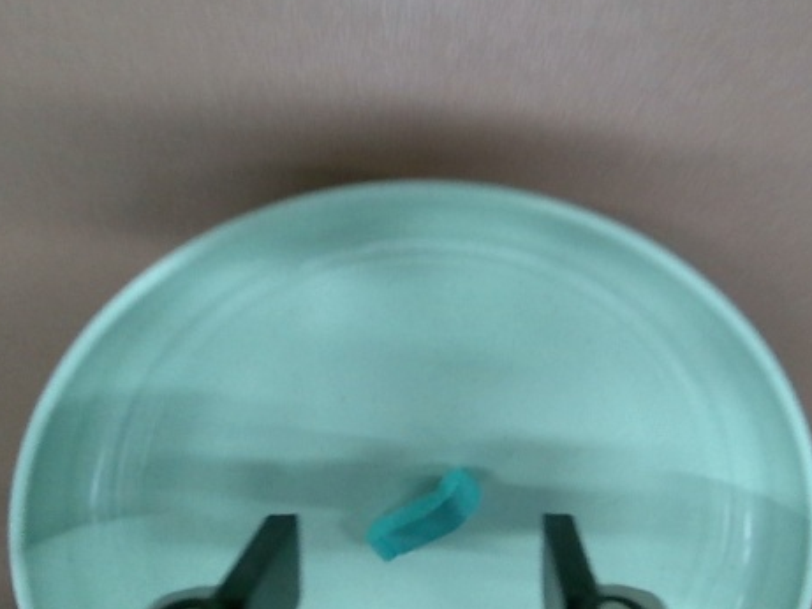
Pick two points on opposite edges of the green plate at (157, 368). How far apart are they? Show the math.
Physical size: about 18.1 cm
Edge pixels: (23, 443), (811, 443)
Size in pixels = 811 - 23 = 788 px
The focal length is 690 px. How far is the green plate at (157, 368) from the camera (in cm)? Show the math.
Distance from the camera = focal length * physical size / size in pixels = 690 * 18.1 / 788 = 15.8 cm
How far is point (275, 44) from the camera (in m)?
0.156
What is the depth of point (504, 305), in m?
0.169
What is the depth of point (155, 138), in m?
0.160
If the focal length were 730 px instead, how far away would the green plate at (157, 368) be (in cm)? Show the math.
Distance from the camera = focal length * physical size / size in pixels = 730 * 18.1 / 788 = 16.8 cm
